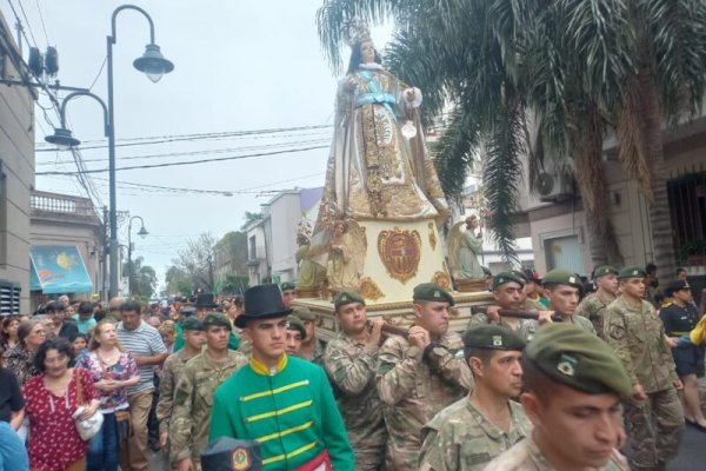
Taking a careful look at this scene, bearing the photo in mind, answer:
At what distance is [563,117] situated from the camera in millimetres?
9633

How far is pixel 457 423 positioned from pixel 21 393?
3332 mm

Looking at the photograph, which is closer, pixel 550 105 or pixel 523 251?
pixel 550 105

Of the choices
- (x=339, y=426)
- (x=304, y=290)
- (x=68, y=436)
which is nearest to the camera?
(x=339, y=426)

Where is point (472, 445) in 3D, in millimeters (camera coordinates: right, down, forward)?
(514, 904, 2428)

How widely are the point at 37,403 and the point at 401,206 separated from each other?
15.1 ft

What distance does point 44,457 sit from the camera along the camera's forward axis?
434 cm

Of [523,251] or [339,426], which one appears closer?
[339,426]

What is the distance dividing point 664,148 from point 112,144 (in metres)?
11.4

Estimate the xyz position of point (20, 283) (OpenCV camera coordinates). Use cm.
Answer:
(-720, 103, 1220)

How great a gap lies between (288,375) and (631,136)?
804cm

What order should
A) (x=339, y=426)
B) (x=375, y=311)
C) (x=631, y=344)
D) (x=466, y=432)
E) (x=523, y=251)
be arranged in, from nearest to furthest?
1. (x=466, y=432)
2. (x=339, y=426)
3. (x=631, y=344)
4. (x=375, y=311)
5. (x=523, y=251)

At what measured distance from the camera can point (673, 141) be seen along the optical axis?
1229cm

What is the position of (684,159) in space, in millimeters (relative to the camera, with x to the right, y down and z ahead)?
(7165, -1642, 12195)

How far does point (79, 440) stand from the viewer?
450 cm

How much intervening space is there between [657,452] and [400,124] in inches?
201

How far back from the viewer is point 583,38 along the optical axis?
349 inches

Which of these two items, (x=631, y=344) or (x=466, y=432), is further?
(x=631, y=344)

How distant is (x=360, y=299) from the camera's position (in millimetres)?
4250

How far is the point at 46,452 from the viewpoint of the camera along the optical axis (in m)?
4.34

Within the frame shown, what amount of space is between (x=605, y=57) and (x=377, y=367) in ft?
22.7

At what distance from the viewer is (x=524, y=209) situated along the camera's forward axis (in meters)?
17.9

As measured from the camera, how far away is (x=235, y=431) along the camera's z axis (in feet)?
9.22
